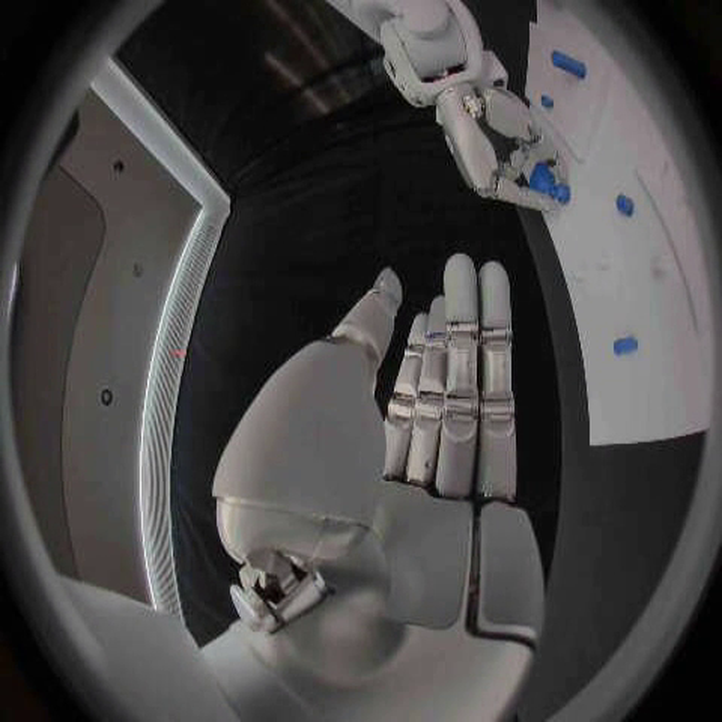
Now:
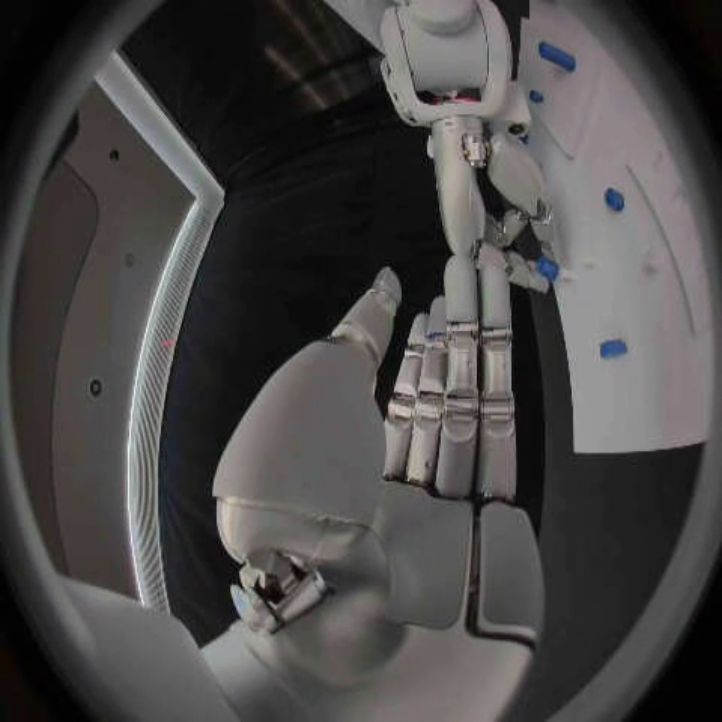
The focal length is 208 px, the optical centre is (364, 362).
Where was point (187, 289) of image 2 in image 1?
[195, 297]
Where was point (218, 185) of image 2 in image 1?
[224, 193]
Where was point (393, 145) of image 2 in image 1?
[397, 146]
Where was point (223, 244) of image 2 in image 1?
[230, 251]
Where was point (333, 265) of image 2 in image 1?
[342, 269]
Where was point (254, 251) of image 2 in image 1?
[263, 258]
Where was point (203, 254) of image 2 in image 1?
[211, 262]
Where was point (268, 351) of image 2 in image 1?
[280, 356]
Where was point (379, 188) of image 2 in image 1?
[386, 190]
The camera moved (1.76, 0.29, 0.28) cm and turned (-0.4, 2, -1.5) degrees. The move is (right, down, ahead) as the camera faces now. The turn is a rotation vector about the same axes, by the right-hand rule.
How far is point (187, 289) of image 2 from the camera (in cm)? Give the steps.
In image 1: (195, 297)
Lens distortion: too large to triangulate
Depth by eye ~ 107.3 cm
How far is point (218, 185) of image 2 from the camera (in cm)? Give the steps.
In image 1: (224, 193)
Lens distortion: too large to triangulate
Depth by eye ~ 126.2 cm
